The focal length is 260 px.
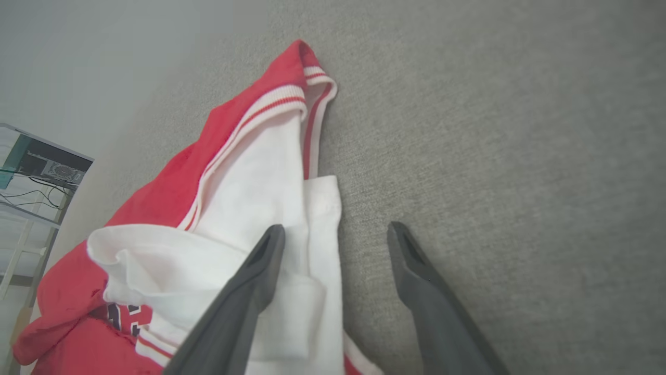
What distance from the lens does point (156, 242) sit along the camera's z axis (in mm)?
138

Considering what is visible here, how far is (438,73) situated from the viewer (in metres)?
0.102

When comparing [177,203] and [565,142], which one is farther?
[177,203]

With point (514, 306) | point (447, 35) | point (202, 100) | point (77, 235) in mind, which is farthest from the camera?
point (77, 235)

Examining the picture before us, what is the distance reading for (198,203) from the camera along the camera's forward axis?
147mm

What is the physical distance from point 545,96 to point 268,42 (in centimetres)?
18.0

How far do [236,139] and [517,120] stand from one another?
12.2 centimetres

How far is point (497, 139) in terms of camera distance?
0.277 ft

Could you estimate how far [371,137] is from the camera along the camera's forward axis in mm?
113

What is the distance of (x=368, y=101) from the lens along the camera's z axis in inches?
4.67

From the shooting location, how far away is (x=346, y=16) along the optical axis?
0.476ft

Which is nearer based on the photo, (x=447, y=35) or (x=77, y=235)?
(x=447, y=35)

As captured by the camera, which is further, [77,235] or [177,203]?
[77,235]

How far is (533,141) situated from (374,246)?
0.062 m

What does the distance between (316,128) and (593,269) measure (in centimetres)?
11.4

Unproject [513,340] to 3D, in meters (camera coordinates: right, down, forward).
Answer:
(0.049, 0.035, 0.067)

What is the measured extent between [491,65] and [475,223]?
59mm

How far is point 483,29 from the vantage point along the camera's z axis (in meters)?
0.096

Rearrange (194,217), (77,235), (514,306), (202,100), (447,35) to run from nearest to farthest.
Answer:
(514,306) < (447,35) < (194,217) < (202,100) < (77,235)

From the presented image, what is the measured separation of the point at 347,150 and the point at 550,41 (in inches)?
3.21

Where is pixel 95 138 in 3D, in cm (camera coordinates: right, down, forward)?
(-76.3, -22.6, 80.4)

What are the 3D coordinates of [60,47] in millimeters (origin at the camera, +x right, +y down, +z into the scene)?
(-654, -390, 576)

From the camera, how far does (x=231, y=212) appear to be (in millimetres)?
130
